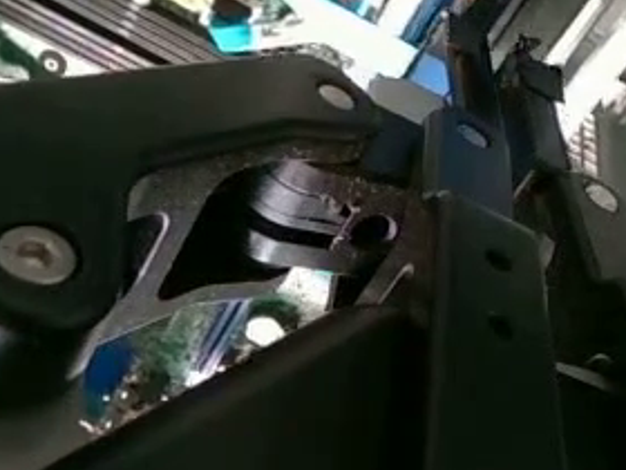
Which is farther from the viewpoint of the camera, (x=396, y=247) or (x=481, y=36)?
(x=481, y=36)

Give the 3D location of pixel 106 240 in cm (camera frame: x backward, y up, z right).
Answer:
(-7.8, 0.0, -1.7)

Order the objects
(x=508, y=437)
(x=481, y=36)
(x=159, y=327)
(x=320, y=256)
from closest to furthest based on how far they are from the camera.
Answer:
1. (x=508, y=437)
2. (x=320, y=256)
3. (x=481, y=36)
4. (x=159, y=327)

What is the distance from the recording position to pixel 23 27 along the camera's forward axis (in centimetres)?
35.8

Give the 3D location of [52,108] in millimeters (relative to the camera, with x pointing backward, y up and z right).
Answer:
(-89, 12, -25)

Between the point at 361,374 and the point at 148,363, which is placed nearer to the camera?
the point at 361,374

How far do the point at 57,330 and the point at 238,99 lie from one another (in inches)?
1.59

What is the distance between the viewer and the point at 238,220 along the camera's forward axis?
111mm

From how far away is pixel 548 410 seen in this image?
7.5 centimetres

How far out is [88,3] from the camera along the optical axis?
0.34m

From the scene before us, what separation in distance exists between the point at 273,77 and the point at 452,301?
4.1 cm

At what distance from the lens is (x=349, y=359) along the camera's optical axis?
8.3 cm

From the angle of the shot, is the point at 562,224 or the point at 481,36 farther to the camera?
the point at 481,36

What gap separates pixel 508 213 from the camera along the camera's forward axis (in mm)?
108

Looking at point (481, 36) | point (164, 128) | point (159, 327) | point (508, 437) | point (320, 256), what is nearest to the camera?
point (508, 437)

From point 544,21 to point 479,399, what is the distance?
107 mm

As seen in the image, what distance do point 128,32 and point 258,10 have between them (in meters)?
0.05

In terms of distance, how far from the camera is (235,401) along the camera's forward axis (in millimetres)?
75

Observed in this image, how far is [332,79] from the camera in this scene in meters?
0.12

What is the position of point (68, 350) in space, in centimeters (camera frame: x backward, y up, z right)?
(-7.3, -0.9, -1.9)

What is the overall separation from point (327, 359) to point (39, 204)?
28 mm

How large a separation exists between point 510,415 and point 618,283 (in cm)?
3.3

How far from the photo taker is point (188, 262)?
0.11 m
